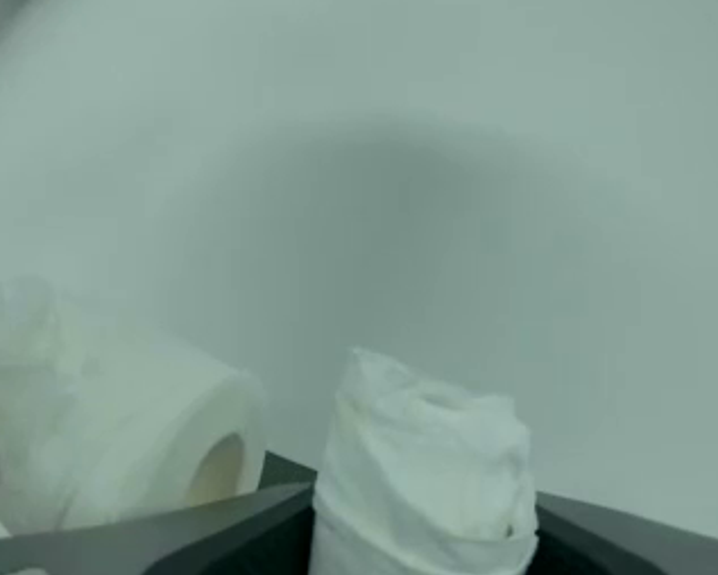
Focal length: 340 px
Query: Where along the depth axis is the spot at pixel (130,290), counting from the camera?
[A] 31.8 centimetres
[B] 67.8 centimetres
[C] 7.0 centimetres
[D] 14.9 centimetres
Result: [A] 31.8 centimetres
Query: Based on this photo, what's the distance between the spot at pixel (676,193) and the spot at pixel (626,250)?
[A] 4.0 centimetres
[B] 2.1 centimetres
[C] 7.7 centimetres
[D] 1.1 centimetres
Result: [C] 7.7 centimetres
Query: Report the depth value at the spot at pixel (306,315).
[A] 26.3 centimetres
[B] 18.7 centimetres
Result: [A] 26.3 centimetres
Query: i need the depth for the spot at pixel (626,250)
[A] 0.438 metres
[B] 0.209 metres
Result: [B] 0.209 metres
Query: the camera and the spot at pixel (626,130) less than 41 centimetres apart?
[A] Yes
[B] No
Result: [A] Yes
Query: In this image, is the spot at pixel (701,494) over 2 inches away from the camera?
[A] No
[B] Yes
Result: [B] Yes
